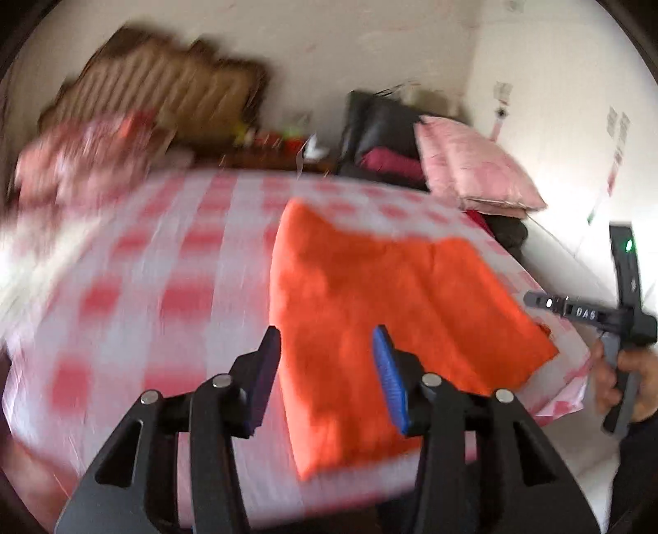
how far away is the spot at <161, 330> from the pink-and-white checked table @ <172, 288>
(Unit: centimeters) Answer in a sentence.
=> A string stretched from the pink-and-white checked table @ <172, 288> to the spot at <161, 330> would measure 5.6 cm.
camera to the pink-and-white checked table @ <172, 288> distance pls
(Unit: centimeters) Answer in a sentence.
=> The pink-and-white checked table @ <172, 288> has a depth from the camera of 22.7 cm.
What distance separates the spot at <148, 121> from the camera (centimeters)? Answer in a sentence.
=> Along the camera's viewing axis, the spot at <148, 121> is 79.8 cm out.
